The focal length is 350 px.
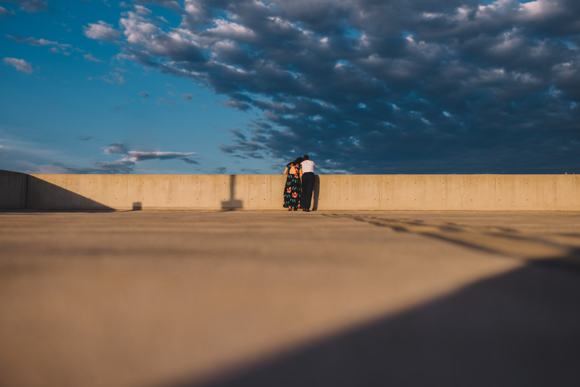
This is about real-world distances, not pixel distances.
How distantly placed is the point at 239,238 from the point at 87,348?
4.04 ft

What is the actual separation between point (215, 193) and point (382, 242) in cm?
1173

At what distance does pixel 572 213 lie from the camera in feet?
27.9

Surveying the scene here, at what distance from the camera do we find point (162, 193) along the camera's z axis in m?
13.0

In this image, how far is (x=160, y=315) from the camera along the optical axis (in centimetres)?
64

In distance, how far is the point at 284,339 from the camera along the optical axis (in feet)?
1.89

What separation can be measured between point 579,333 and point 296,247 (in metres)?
0.93

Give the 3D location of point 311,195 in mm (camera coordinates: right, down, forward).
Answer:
(679, 80, 11137)

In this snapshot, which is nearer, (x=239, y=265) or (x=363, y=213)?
(x=239, y=265)

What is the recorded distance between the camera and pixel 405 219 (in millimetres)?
4042

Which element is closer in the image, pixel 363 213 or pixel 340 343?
pixel 340 343

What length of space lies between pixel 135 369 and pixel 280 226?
87.0 inches

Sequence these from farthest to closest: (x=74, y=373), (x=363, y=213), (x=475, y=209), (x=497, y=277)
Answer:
(x=475, y=209), (x=363, y=213), (x=497, y=277), (x=74, y=373)

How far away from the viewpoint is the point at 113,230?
2.17 m

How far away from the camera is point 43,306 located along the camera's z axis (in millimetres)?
687

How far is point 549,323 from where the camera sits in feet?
2.07

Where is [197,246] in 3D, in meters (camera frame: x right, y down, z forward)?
(-0.38, 0.22, 1.44)

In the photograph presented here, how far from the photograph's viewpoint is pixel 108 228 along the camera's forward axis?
7.62 feet

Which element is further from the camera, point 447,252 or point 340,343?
point 447,252

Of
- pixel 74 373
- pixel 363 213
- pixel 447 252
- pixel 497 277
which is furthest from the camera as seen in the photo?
pixel 363 213

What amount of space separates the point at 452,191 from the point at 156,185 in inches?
422

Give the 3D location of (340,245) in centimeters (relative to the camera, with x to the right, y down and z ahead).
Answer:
(21, 22, 145)

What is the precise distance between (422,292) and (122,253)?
3.20 feet
